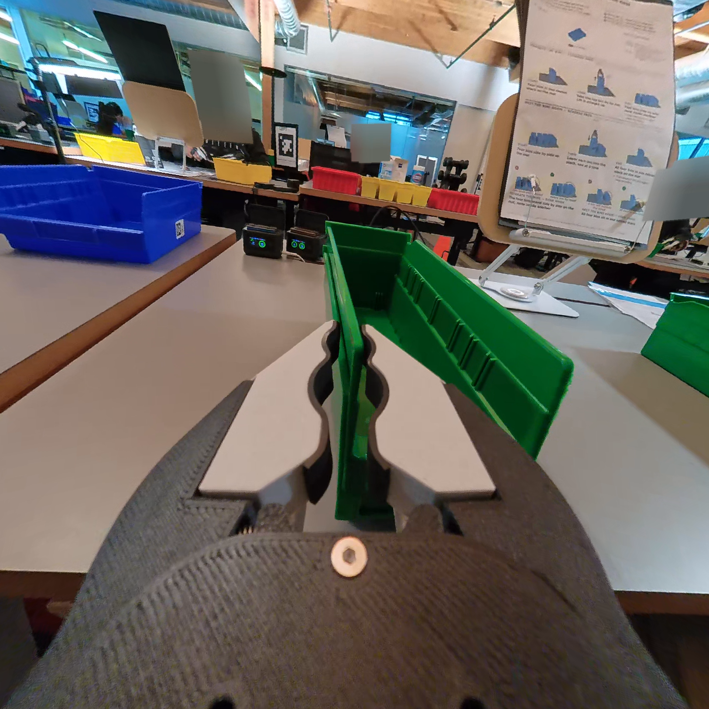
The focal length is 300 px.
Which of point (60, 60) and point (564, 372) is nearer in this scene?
point (564, 372)

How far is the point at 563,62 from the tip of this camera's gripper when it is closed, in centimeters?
68.0

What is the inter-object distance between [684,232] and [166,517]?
10.929 feet

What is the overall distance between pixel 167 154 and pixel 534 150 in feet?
6.597

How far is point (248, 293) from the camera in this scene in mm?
459

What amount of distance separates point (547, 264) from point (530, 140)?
4.939 metres

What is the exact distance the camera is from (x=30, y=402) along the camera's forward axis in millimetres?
225

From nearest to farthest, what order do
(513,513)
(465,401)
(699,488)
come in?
(513,513)
(465,401)
(699,488)

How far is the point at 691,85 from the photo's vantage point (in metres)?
4.909

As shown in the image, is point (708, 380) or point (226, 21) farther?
point (226, 21)

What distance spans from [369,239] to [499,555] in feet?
1.147

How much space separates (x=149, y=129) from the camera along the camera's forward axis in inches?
61.39

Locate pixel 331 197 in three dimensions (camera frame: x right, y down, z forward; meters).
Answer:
(-0.127, -0.878, 1.666)

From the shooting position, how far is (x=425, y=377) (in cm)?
9.8

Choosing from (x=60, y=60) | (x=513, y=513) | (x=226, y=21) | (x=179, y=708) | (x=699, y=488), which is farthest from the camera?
(x=226, y=21)

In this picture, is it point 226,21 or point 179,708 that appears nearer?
point 179,708

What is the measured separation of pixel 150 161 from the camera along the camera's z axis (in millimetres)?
1702

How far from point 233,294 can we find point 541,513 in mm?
461

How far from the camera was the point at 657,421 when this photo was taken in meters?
0.337

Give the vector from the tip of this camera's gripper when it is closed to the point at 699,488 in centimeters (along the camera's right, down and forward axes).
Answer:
(30.1, 13.2, 10.7)

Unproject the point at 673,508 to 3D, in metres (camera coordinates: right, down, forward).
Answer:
(0.256, 0.123, 0.238)

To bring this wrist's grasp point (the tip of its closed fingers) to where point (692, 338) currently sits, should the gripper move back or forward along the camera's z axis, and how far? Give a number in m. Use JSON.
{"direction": "forward", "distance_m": 0.272}

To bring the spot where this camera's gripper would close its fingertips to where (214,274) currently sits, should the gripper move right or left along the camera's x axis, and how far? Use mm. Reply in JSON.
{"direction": "left", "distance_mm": 236}

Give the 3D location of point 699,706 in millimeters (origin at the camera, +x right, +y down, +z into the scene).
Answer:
(310, 317, 268)

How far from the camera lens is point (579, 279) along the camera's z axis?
8.343 ft

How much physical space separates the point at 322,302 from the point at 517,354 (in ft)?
1.151

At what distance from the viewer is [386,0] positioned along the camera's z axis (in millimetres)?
4757
